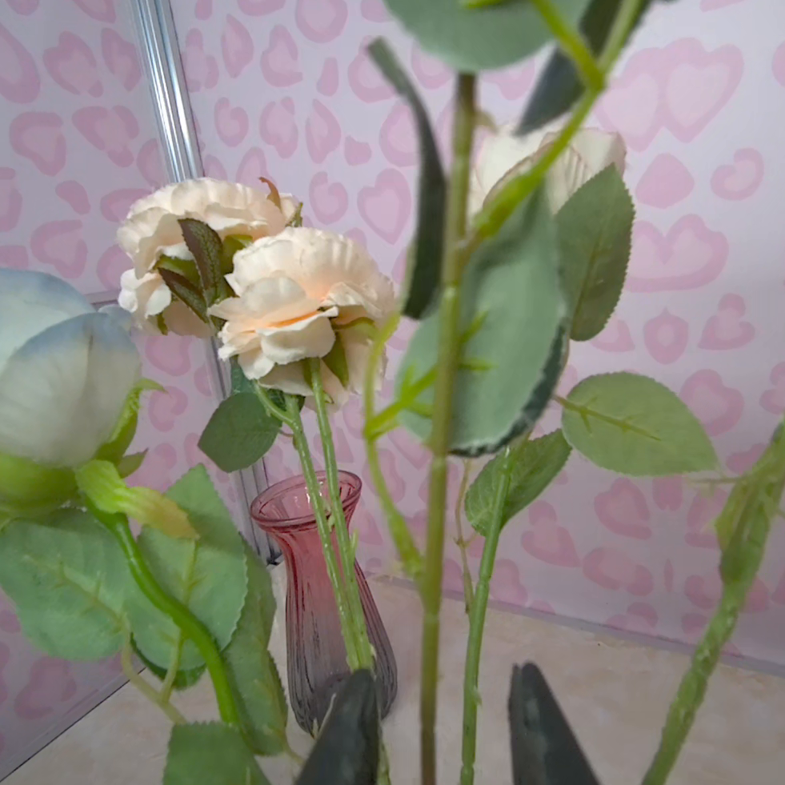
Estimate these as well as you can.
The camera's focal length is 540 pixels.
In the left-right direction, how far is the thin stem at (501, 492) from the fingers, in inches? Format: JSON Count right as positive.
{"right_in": 1.0}
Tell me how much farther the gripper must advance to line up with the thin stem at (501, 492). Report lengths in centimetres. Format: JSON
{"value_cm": 10.0}
